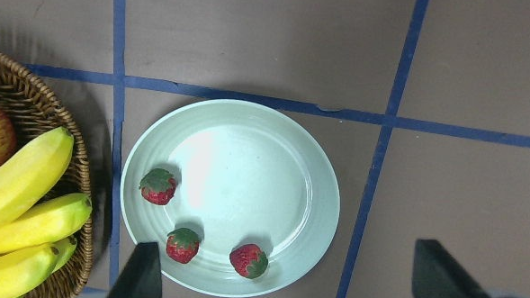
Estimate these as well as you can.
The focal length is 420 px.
Quick sanity check: is the plate located at x=255, y=176 closer than 40 cm to the end effector tips?
yes
In gripper-forward terms, how far away is the small red strawberry located at x=157, y=187 from the tips? In cm, please. Roughly is fine.
20 cm
What is the lateral distance, with direction, from the gripper tips to the small red strawberry located at x=157, y=187? In cm, please. Roughly is fine.
10 cm left
